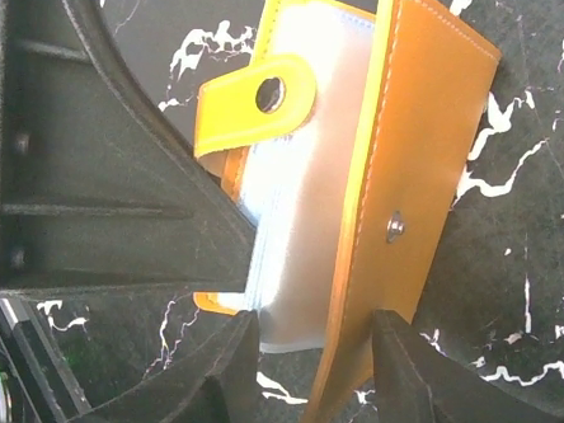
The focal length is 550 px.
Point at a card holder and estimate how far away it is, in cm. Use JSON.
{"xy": [334, 131], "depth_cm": 14.2}
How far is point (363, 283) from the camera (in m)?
0.150
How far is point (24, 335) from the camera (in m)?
0.369
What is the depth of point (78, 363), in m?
0.334
